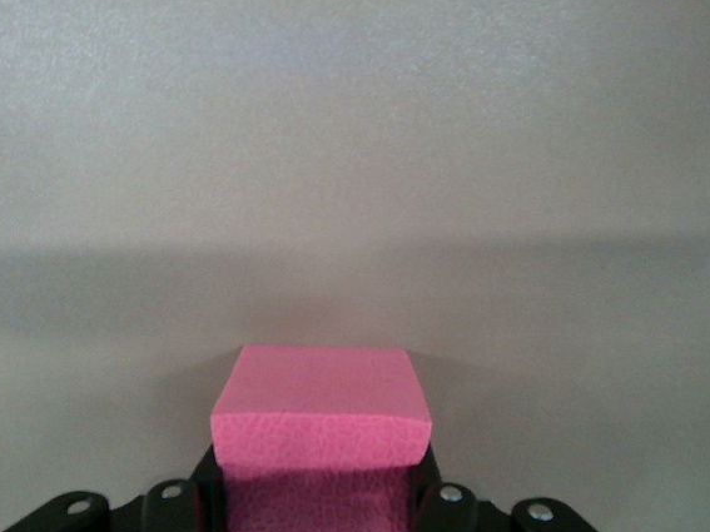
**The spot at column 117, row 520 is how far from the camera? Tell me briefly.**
4.3 inches from the camera.

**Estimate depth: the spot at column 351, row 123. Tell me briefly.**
Estimated at 6.2 inches.

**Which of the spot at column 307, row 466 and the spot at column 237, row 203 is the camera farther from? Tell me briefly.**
Looks like the spot at column 237, row 203.

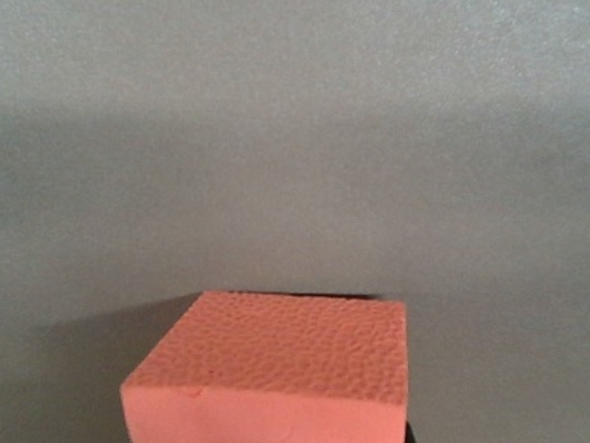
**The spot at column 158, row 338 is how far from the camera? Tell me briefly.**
7.0 inches from the camera.

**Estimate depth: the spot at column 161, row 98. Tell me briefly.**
Estimated at 6.4 inches.

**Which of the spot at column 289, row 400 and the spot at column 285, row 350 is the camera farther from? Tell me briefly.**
Looks like the spot at column 285, row 350.

